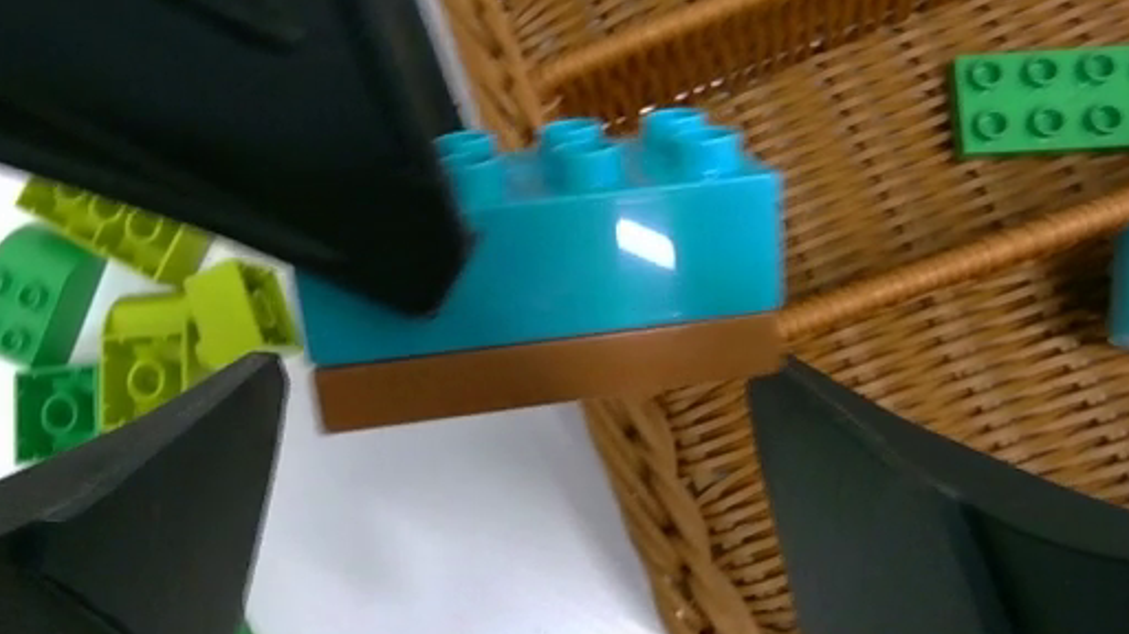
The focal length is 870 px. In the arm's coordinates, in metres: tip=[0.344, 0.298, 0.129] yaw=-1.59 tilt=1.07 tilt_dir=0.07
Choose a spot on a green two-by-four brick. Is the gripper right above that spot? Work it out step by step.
Green two-by-four brick: pixel (1099, 97)
Where the gripper would land: (514, 376)
Gap right in the picture ≈ 0.157 m
Gap up in the picture ≈ 0.087 m
Picture right, in the arm's axes = (cos(yaw), sin(yaw)) = (cos(-1.59), sin(-1.59)) = (-0.019, -1.000)
Picture up, in the arm's axes = (-sin(yaw), cos(yaw)) = (1.000, -0.019)
Move = gap right × picture right + gap up × picture up = 0.157 × (-0.019, -1.000) + 0.087 × (1.000, -0.019) = (0.084, -0.159) m
New position = tip + move = (0.344, 0.298) + (0.084, -0.159) = (0.428, 0.139) m
Distance to move = √(0.084² + (-0.159)²) = 0.180 m
Lined up (within 0.02 m)? 0.180 ≥ 0.02, so no
